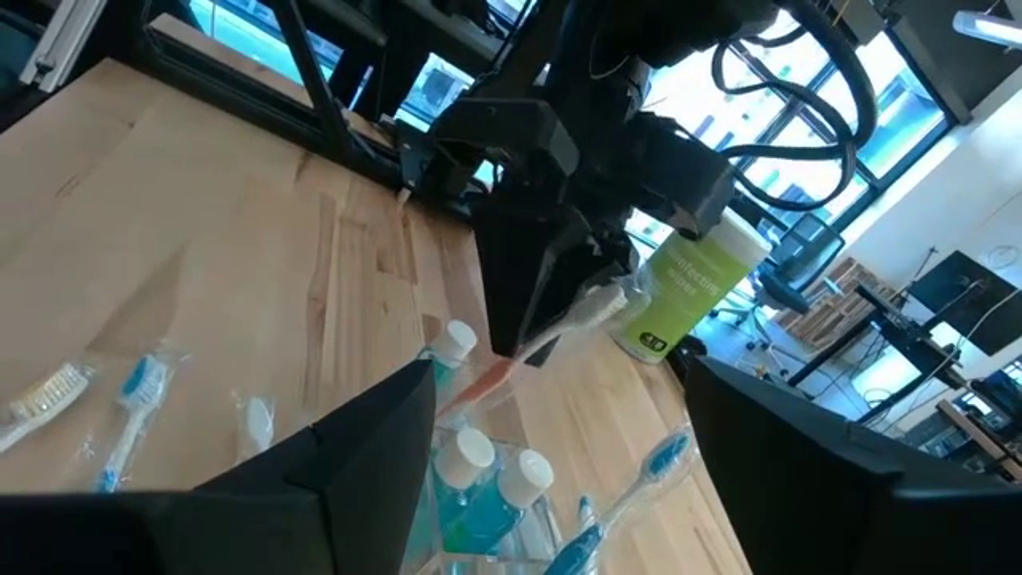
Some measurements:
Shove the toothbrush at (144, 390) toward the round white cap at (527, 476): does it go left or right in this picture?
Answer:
Right
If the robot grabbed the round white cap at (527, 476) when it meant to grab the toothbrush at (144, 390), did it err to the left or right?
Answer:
Right
